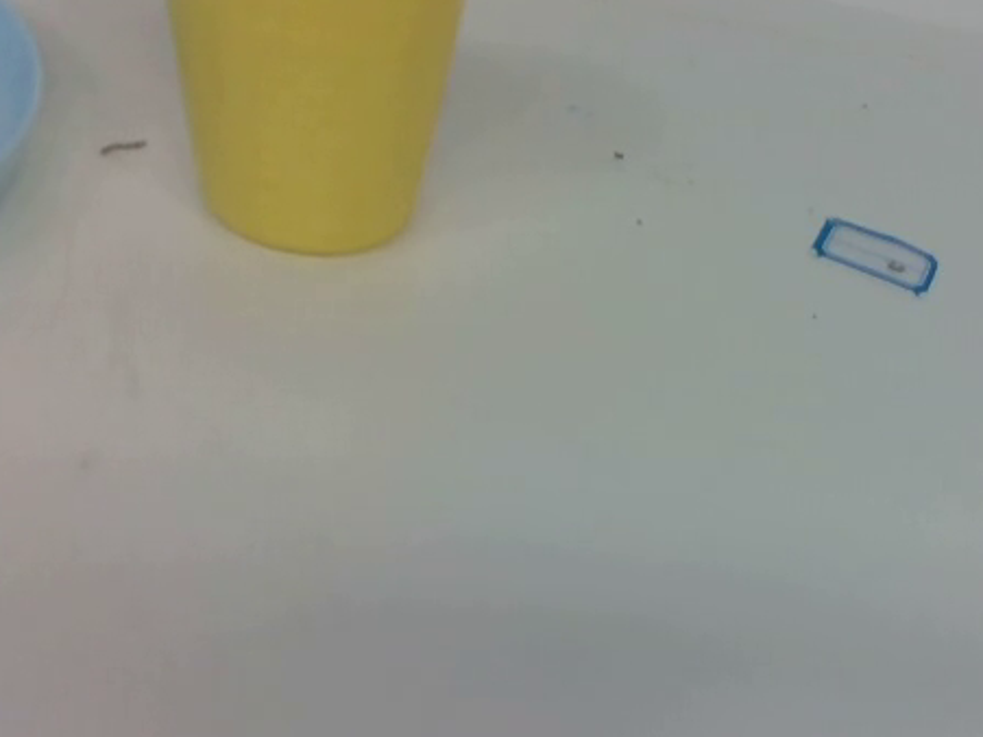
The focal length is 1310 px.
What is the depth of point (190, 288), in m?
0.32
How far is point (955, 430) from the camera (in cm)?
34.2
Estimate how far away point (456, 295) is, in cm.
33.5
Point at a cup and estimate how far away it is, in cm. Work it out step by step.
Pixel: (312, 7)
Edges: (181, 77), (445, 77)
Apparent span = 445 - 181 = 264 px
Actual span ≈ 6.0 cm
Depth = focal length × actual span / apparent span = 1310 × 6.0 / 264 = 29.8 cm
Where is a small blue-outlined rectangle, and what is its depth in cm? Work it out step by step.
Pixel: (886, 258)
Edges: (819, 231), (933, 277)
Apparent span = √((933 - 819)² + (277 - 231)²) = 123 px
Actual span ≈ 3.6 cm
Depth = focal length × actual span / apparent span = 1310 × 3.6 / 123 = 38.3 cm
